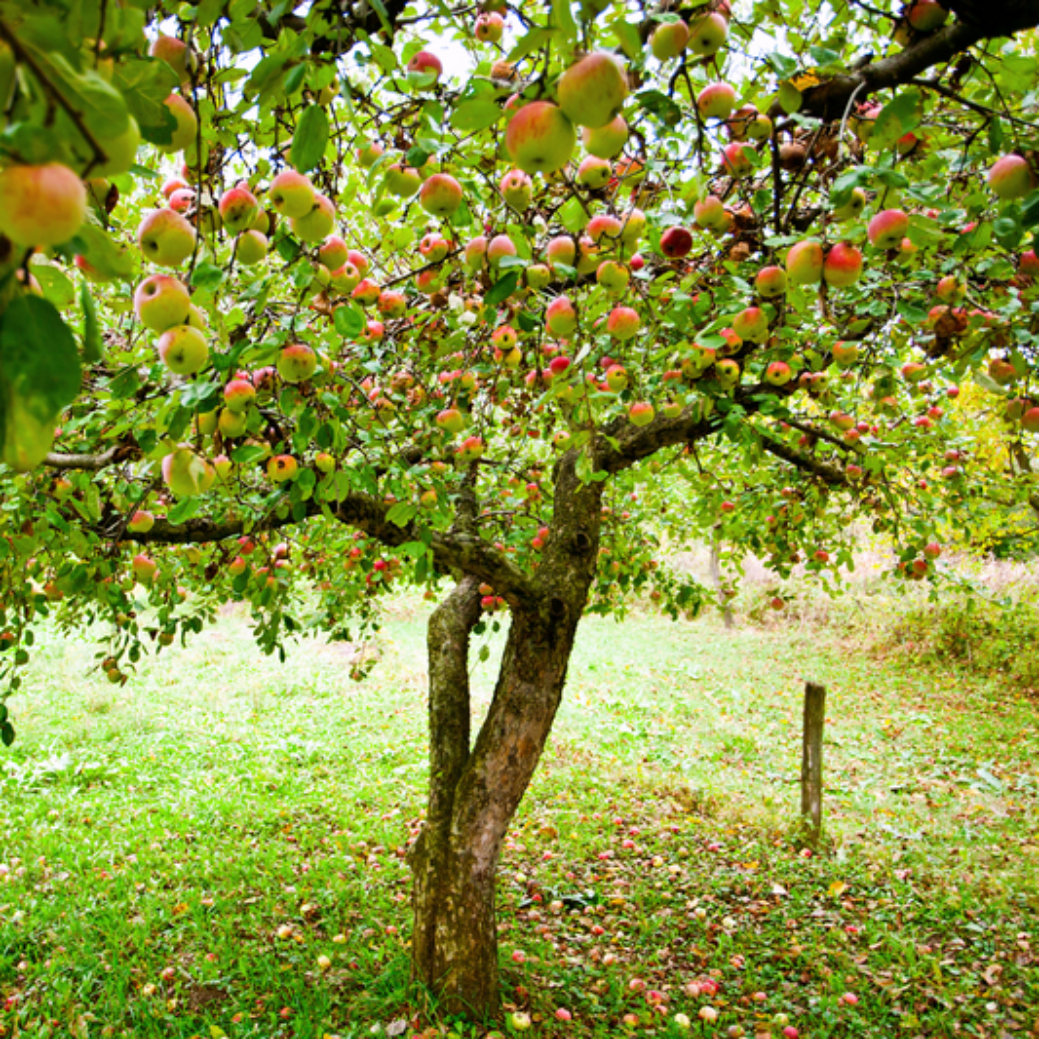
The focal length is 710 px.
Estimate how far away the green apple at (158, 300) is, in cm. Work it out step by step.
Opposite edges: (160, 273), (160, 333)
True size: about 8.4 cm
Size in pixels = 333 - 273 = 60 px
Depth = focal length * true size / size in pixels = 710 * 8.4 / 60 = 99.4 cm
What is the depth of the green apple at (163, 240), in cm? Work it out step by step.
Opposite edges: (165, 207), (165, 266)
True size: about 8.4 cm
Size in pixels = 266 - 207 = 59 px
Depth = focal length * true size / size in pixels = 710 * 8.4 / 59 = 101.1 cm
